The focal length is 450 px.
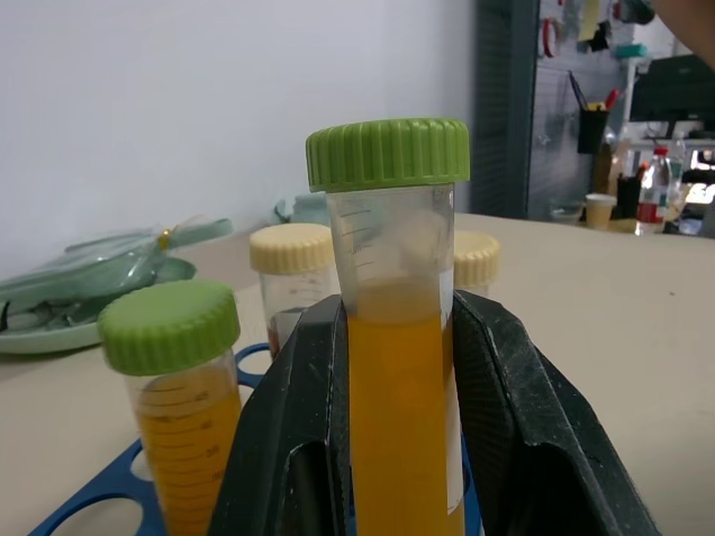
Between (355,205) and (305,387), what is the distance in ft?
0.116

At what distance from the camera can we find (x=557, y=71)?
110.9cm

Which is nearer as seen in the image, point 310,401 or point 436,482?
point 310,401

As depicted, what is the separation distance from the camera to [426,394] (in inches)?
3.59

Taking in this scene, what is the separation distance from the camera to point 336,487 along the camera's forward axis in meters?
0.061

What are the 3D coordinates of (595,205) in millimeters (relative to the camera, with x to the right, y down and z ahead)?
(652, -173, 1205)

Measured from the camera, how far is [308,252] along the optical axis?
172 millimetres

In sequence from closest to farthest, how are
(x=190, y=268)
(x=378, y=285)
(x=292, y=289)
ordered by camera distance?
(x=378, y=285) < (x=292, y=289) < (x=190, y=268)

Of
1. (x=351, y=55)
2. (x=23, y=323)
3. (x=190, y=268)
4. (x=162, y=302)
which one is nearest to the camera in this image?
(x=162, y=302)

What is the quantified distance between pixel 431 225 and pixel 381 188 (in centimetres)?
1.2

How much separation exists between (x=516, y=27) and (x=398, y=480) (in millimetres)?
1146

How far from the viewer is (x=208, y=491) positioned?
128 mm

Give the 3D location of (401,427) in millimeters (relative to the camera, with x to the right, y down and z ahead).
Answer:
(9, 33, 92)

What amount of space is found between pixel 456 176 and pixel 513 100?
110.5 cm

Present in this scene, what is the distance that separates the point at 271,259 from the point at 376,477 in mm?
96

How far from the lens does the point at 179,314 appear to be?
4.50 inches

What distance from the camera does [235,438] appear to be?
0.061 m

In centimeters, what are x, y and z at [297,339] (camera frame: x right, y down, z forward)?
(-1.1, 1.3, 7.9)

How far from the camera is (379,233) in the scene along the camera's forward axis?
83mm

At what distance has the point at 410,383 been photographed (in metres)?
0.090

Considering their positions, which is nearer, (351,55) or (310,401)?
(310,401)

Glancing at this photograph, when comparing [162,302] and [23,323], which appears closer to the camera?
[162,302]

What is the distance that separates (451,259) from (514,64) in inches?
43.73
